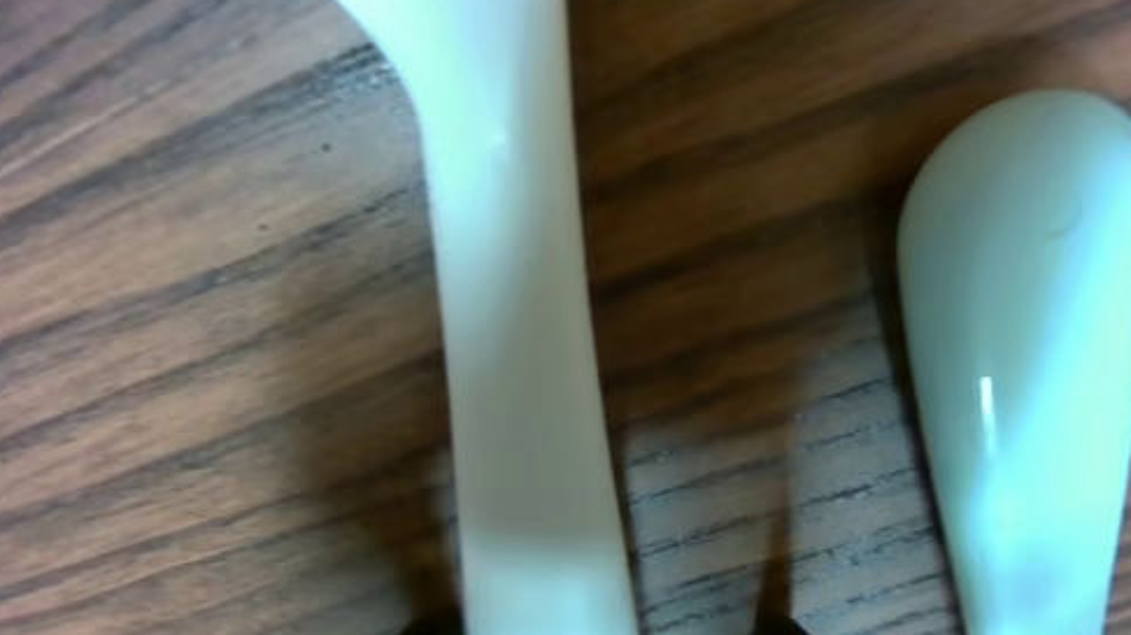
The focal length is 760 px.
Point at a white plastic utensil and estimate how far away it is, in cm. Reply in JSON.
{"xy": [1029, 212], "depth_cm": 5.9}
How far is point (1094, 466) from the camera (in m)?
0.072
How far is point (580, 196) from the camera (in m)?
0.069
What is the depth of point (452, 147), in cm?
6.4
